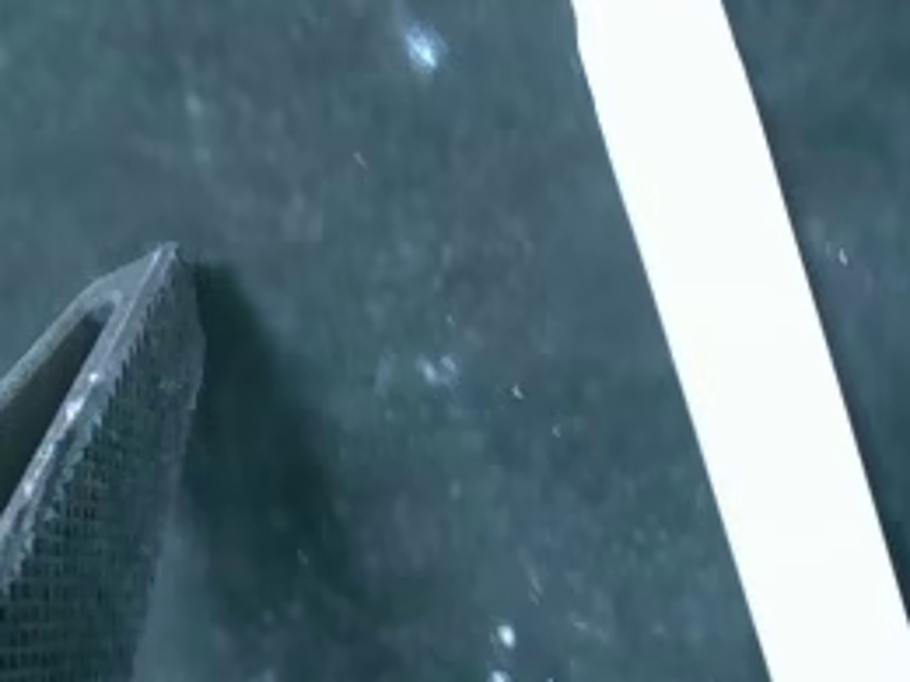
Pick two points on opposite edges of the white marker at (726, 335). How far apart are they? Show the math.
True size ≈ 1.7 cm
Edge pixels: (668, 353), (815, 308)
Size in pixels = √((815 − 668)² + (353 − 308)²) = 154 px
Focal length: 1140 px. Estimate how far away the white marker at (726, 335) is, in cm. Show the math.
Depth = focal length × true size / size in pixels = 1140 × 1.7 / 154 = 12.6 cm
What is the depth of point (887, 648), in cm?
12.5
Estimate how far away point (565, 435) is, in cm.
13.1
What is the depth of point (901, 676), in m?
0.13
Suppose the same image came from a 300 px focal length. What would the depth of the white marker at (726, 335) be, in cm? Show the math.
Depth = focal length × true size / size in pixels = 300 × 1.7 / 154 = 3.3 cm
